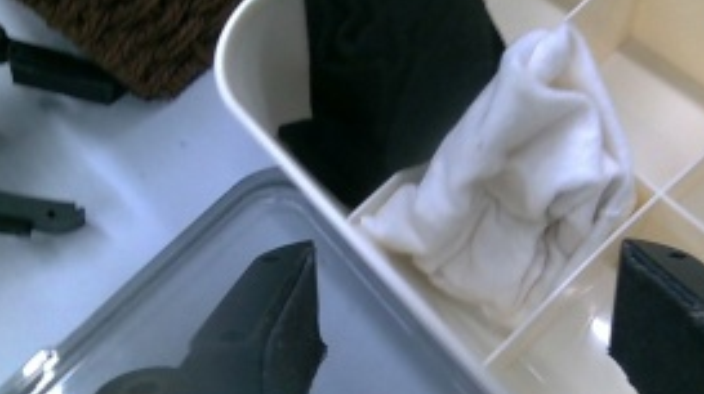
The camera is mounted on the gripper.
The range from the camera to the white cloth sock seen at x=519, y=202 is 15.3 centimeters.
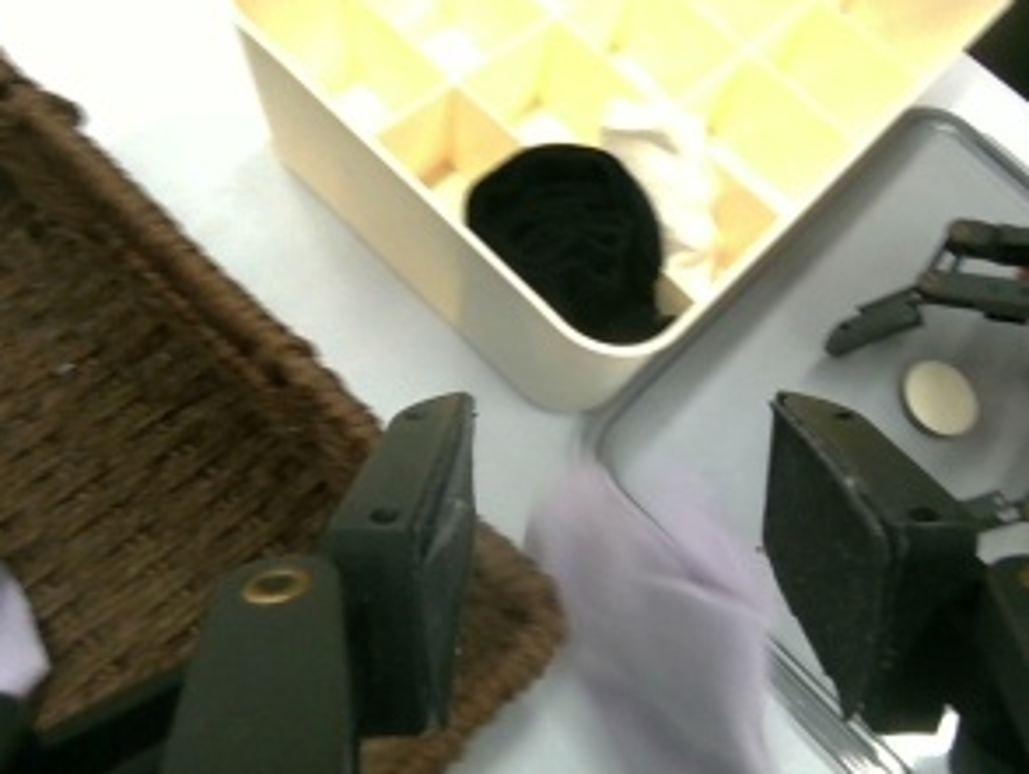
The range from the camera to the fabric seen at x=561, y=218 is 24.7 centimeters.
